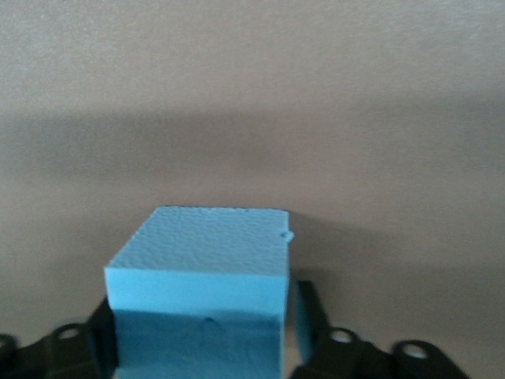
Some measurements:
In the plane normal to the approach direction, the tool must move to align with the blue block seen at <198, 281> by 0.2 centimetres to the left and 3.2 centimetres up.
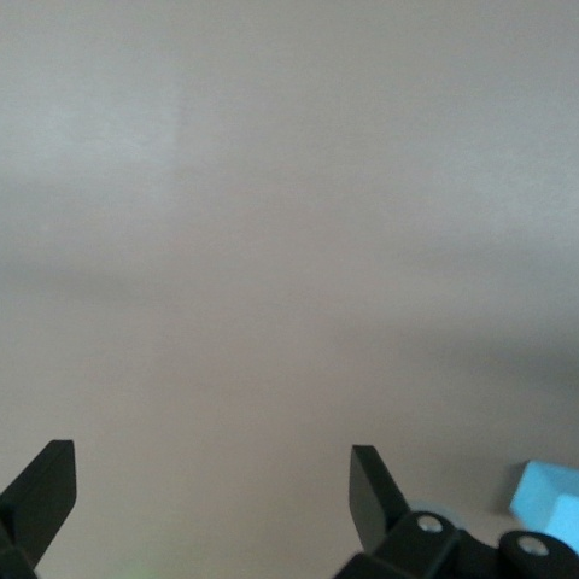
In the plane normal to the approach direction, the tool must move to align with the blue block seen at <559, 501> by 30.9 centimetres to the right and 15.6 centimetres down.
